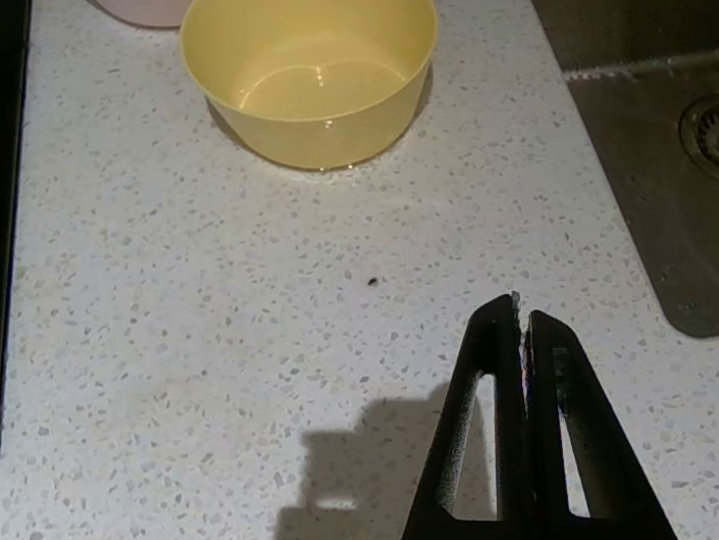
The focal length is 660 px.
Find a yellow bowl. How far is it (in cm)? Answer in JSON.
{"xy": [309, 67], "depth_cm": 35.3}
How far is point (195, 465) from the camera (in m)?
0.266
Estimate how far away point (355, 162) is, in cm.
32.5
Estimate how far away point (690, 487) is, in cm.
25.8
